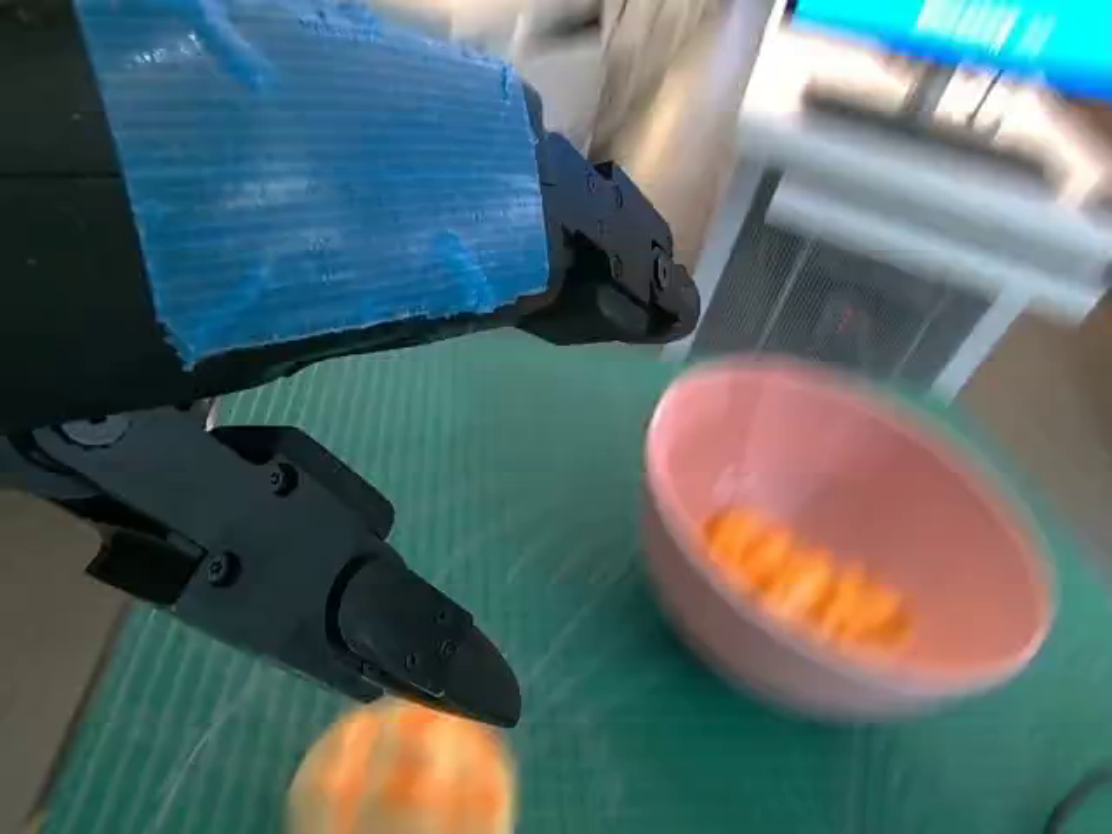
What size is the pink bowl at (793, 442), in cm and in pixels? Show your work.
Physical span ~ 18.6 cm
Edges: (647, 540), (1034, 540)
Span in pixels = 1034 - 647 = 387 px
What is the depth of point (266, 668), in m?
0.29
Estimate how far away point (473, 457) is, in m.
0.42
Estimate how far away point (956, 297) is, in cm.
98.1
